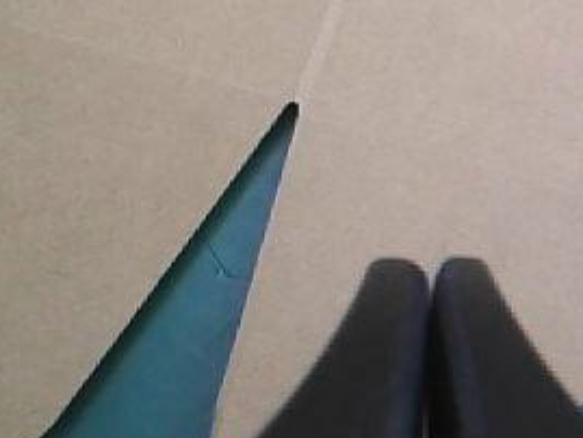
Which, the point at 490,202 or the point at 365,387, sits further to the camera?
the point at 490,202

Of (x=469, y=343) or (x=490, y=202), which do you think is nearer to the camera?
(x=469, y=343)

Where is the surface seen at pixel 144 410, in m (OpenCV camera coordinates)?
(-0.034, 0.044, 0.268)

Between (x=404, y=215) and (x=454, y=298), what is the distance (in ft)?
0.525

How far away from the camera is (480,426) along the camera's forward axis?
87 mm

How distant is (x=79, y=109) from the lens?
279 mm

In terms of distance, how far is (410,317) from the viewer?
0.343ft

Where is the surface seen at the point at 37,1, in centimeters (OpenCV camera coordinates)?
(-6.6, -5.7, 28.5)

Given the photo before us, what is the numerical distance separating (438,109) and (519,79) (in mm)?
22

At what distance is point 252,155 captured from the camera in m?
0.274

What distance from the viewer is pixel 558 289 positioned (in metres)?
0.262

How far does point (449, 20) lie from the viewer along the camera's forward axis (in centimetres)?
27.4

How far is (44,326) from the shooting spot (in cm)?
27.2

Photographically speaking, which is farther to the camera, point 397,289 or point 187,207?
point 187,207

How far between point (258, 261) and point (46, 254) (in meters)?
0.051

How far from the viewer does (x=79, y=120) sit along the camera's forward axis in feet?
0.914

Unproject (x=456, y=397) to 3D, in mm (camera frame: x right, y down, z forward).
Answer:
(14, 15, 93)

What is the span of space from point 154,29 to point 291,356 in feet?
0.297

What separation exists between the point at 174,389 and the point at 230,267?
3.0 cm

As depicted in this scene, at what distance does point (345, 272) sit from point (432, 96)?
49mm

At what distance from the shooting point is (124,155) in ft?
0.907
